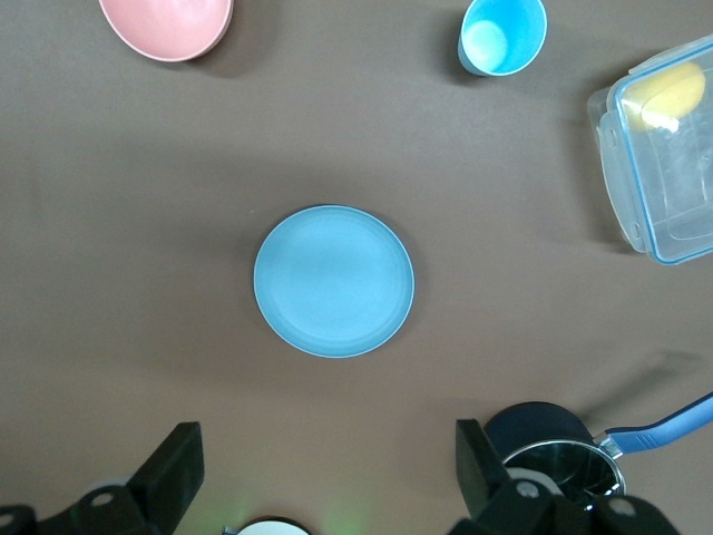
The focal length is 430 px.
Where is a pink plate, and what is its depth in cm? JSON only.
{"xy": [167, 30], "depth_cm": 46.2}
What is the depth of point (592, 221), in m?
0.515
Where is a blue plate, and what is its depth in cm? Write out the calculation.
Position in the image: (332, 268)
Opposite edges: (254, 281), (413, 281)
Apparent size = 413 - 254 = 159 px
Real size ≈ 20.1 cm
Depth = focal length * real size / apparent size = 430 * 20.1 / 159 = 54.4 cm
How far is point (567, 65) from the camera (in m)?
0.466
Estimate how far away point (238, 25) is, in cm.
47.2
